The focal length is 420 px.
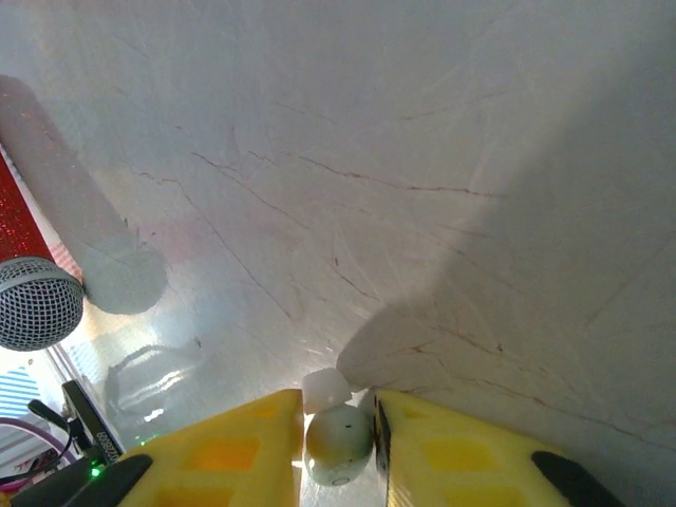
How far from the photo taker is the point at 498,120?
0.059 meters

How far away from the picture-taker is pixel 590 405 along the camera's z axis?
6.1cm

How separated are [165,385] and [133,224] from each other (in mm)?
78

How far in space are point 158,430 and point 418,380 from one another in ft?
0.628

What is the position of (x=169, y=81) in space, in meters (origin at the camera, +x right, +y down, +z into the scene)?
(-0.046, -0.049, 0.117)

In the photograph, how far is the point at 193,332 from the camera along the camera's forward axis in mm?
153

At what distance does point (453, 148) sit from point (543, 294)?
26mm

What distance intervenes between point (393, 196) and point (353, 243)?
0.047 ft

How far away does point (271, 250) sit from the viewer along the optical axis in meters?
0.105

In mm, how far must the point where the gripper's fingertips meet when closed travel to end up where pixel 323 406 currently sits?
4

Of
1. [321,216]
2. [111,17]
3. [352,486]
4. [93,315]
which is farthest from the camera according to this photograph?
[93,315]

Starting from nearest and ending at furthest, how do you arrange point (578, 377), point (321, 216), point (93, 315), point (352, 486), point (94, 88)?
1. point (578, 377)
2. point (321, 216)
3. point (352, 486)
4. point (94, 88)
5. point (93, 315)

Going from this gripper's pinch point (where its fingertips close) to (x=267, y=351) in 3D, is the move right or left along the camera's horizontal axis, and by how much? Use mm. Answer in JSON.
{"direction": "left", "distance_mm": 20}

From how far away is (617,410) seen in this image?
0.058 metres

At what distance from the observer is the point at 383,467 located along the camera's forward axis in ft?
0.261

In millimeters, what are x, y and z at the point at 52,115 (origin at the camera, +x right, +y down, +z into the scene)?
(-136, -68, 200)

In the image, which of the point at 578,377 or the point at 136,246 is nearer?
the point at 578,377

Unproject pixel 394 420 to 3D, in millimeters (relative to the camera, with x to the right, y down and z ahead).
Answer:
(11, 30, 74)

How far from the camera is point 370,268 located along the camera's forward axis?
83mm

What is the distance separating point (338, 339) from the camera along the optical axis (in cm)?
9.6

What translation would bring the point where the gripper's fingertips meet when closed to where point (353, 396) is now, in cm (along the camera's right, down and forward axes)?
(0.3, -0.1, 0.6)

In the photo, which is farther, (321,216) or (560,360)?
(321,216)

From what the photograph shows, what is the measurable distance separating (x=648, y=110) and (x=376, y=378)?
0.222 ft

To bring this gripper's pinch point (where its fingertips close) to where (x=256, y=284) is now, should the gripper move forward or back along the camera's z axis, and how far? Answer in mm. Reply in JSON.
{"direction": "forward", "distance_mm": 22}

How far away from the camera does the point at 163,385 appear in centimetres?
19.6

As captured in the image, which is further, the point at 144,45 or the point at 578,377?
the point at 144,45
